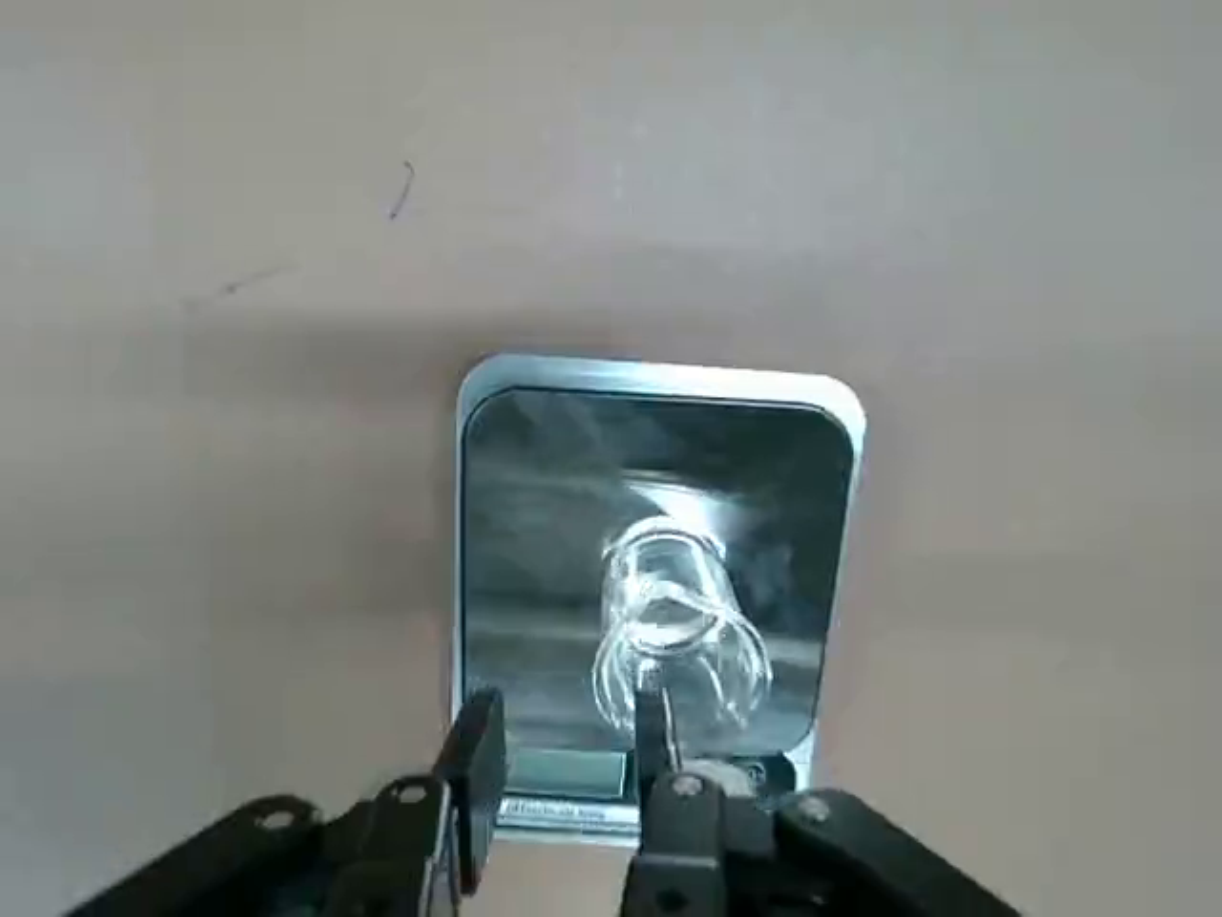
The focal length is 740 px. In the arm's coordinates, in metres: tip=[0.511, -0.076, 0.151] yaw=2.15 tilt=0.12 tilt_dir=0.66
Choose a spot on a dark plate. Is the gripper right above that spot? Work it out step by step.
Dark plate: at (535, 497)
Going straight down, the gripper lands at: (587, 535)
Gap right in the picture ≈ -0.018 m
Gap up in the picture ≈ 0.016 m
Picture right, in the arm's axes = (cos(yaw), sin(yaw)) = (cos(2.15), sin(2.15)) = (-0.547, 0.837)
Picture up, in the arm's axes = (-sin(yaw), cos(yaw)) = (-0.837, -0.547)
Move = gap right × picture right + gap up × picture up = -0.018 × (-0.547, 0.837) + 0.016 × (-0.837, -0.547) = (-0.004, -0.024) m
New position = tip + move = (0.511, -0.076) + (-0.004, -0.024) = (0.507, -0.100) m
Distance to move = √((-0.004)² + (-0.024)²) = 0.024 m
Lined up (within 0.02 m)? 0.024 ≥ 0.02, so no
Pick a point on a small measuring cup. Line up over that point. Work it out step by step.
Small measuring cup: at (680, 640)
Going straight down, the gripper lands at: (587, 535)
Gap right in the picture ≈ 0.033 m
Gap up in the picture ≈ -0.036 m
Picture right, in the arm's axes = (cos(yaw), sin(yaw)) = (cos(2.15), sin(2.15)) = (-0.547, 0.837)
Picture up, in the arm's axes = (-sin(yaw), cos(yaw)) = (-0.837, -0.547)
Move = gap right × picture right + gap up × picture up = 0.033 × (-0.547, 0.837) + (-0.036) × (-0.837, -0.547) = (0.012, 0.047) m
New position = tip + move = (0.511, -0.076) + (0.012, 0.047) = (0.523, -0.029) m
Distance to move = √(0.012² + 0.047²) = 0.049 m
Lined up already (within 0.02 m)? 0.049 ≥ 0.02, so no
